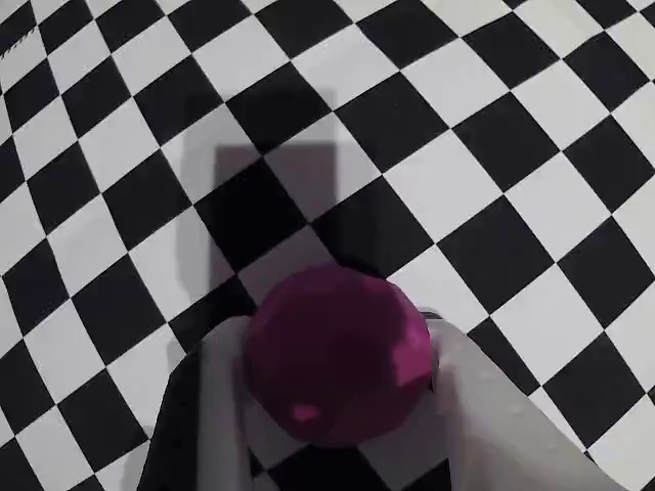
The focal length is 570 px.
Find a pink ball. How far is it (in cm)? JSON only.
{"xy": [338, 355], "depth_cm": 10.0}
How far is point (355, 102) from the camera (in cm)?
13.5
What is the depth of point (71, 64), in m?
0.144
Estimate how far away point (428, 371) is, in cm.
10.7
